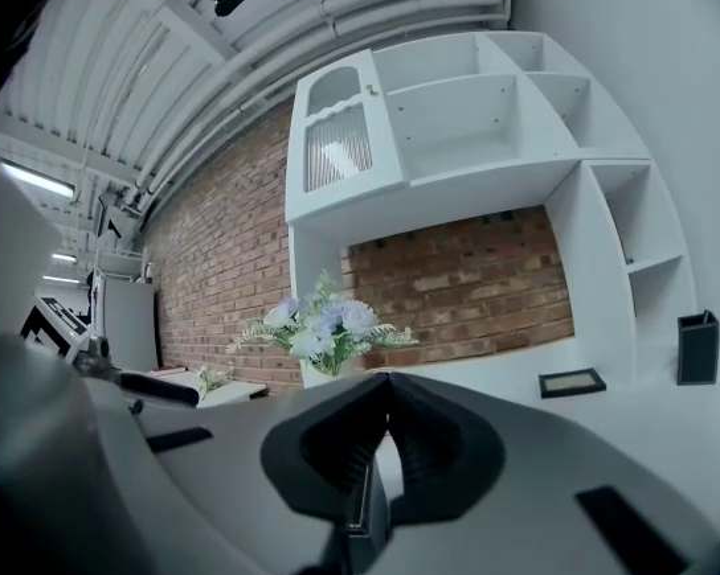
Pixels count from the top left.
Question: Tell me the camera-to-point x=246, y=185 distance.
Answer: 1065mm

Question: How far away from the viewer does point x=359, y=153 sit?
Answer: 406mm

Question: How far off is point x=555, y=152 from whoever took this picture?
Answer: 277mm

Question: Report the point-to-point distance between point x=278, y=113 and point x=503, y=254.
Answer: 1585mm

